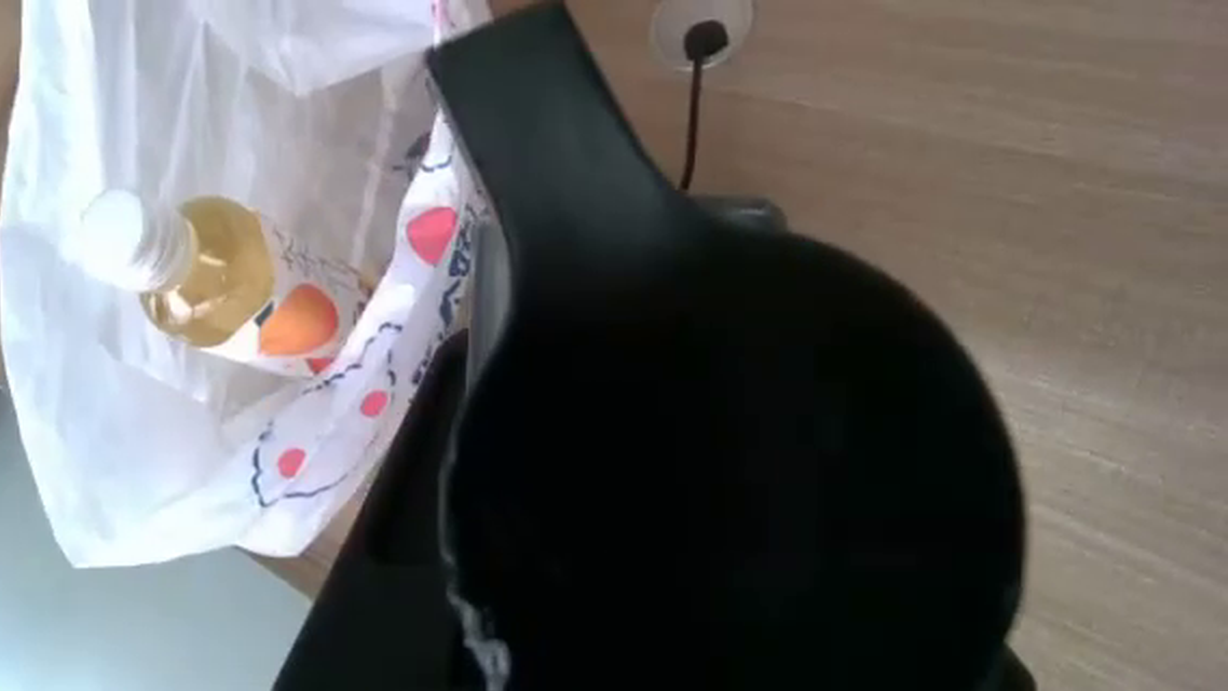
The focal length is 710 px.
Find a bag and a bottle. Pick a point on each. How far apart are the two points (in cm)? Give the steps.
Bag: at (257, 104), depth: about 41.3 cm
Bottle: at (242, 294), depth: about 30.4 cm
Offset across the image: about 13.1 cm
Depth offset = 41.3 - 30.4 = 10.9 cm
Distance = sqrt(offset across the image^2 + depth offset^2) = sqrt(13.1^2 + 10.9^2) = 17.0 cm
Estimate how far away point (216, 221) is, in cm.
30.3
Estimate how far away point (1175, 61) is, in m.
0.312
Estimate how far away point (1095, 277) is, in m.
0.305
